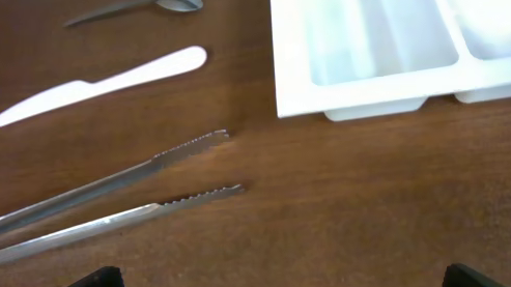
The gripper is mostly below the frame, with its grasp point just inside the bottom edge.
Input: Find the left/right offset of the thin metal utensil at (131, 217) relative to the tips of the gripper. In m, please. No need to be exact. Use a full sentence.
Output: Lining my fingers up with the thin metal utensil at (131, 217) takes a sideways move of 0.09 m left.
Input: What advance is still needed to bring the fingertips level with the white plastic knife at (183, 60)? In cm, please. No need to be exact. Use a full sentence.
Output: Counting only the direction the gripper points, the white plastic knife at (183, 60) is ahead of the jaw tips by 19 cm.
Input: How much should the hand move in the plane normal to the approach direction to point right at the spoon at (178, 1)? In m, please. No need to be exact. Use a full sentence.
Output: To line the gripper up with the spoon at (178, 1) in its own frame, it should move 0.09 m left and 0.07 m up.
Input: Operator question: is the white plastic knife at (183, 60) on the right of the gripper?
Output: no
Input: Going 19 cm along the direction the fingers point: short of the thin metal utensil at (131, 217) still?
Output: no
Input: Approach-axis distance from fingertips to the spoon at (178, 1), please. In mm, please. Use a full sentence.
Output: In the gripper's forward direction, the gap from the tips to the spoon at (178, 1) measures 250 mm.
